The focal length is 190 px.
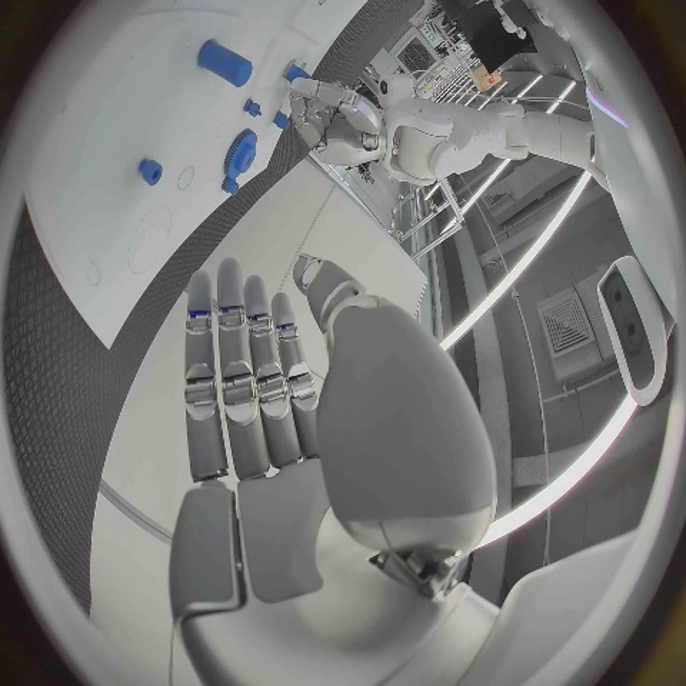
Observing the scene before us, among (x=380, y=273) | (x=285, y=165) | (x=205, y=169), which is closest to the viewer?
(x=205, y=169)

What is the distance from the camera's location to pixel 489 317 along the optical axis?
2.293 m

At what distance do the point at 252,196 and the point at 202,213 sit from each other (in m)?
0.237

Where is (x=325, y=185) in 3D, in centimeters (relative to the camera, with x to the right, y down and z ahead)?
(-9.0, -88.5, 117.9)

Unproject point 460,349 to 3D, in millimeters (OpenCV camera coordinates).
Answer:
(1812, 72, 2524)

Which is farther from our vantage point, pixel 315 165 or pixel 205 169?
pixel 315 165

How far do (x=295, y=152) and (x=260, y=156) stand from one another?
277 mm

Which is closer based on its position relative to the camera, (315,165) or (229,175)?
(229,175)

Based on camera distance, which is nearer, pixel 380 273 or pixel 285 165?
pixel 285 165

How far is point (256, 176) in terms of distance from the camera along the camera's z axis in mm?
347

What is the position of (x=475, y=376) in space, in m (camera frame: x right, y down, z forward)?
(1.920, 0.373, 2.302)

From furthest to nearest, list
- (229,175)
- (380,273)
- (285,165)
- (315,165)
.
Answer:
(380,273)
(315,165)
(285,165)
(229,175)

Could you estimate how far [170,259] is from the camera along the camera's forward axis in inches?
8.12

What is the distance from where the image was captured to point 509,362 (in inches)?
78.97

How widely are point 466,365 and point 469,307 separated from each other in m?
0.709

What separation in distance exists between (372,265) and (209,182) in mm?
1312

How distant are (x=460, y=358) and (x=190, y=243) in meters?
3.028

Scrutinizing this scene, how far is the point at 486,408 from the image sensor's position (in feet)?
6.687

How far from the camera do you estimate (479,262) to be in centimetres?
257.0

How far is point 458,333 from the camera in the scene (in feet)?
6.079

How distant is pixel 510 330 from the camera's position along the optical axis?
6.931 feet

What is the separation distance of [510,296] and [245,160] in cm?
334.7

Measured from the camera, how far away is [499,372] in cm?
200.4
